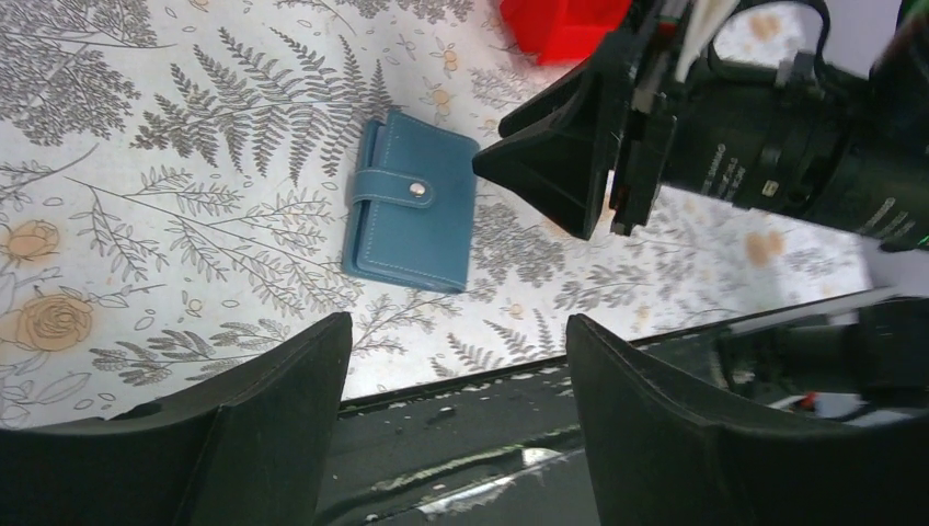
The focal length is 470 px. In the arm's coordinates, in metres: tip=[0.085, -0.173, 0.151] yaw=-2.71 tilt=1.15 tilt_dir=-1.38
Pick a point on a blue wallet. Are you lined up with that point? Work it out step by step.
Blue wallet: pixel (411, 219)
Spot straight below the gripper: (344, 346)
Gap right in the image ≈ 0.031 m
Gap up in the image ≈ 0.076 m
Image right, in the arm's axes = (cos(yaw), sin(yaw)) = (cos(-2.71), sin(-2.71)) = (-0.908, -0.418)
Image up, in the arm's axes = (-sin(yaw), cos(yaw)) = (0.418, -0.908)
Move = gap right × image right + gap up × image up = 0.031 × (-0.908, -0.418) + 0.076 × (0.418, -0.908) = (0.004, -0.082) m
Goal = tip + move = (0.085, -0.173) + (0.004, -0.082) = (0.089, -0.255) m
Length of the move = √(0.004² + (-0.082)²) = 0.082 m
Lined up (within 0.02 m)? 0.082 ≥ 0.02, so no
